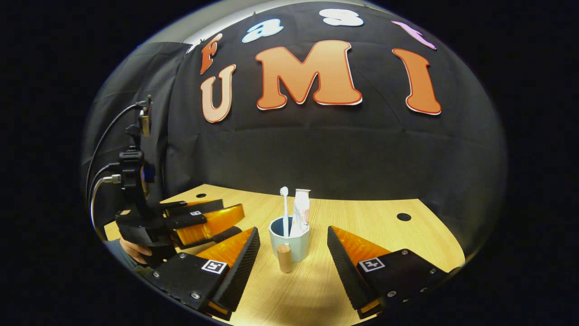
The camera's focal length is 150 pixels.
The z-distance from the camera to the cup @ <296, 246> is 0.20 metres.
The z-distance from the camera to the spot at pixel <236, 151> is 0.58 metres.
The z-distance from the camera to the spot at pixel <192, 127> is 0.64 metres.
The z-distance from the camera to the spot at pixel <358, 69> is 0.32 metres.
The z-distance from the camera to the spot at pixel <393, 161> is 0.39 metres.
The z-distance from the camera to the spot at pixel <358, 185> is 0.46 metres.
